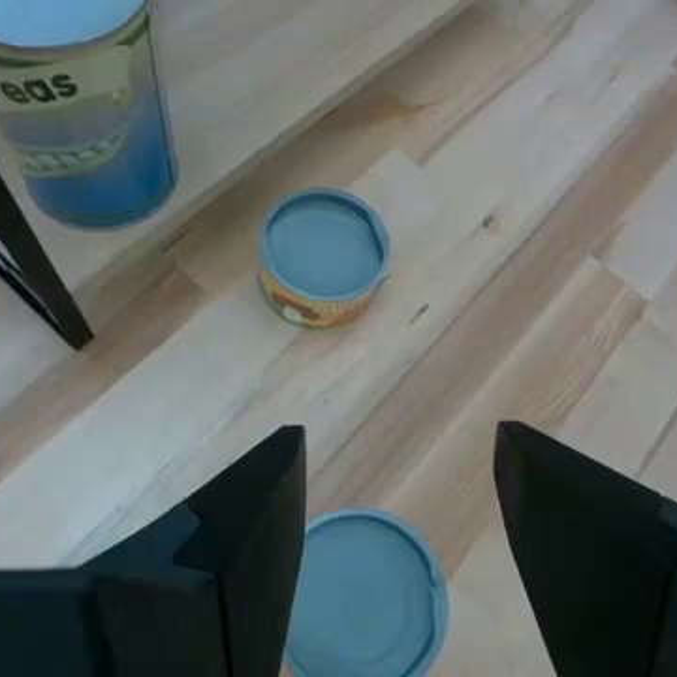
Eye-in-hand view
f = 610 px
> What's the straight-line gap from fingertip to the can at [367, 593]? Roughly is fine.
13 centimetres.
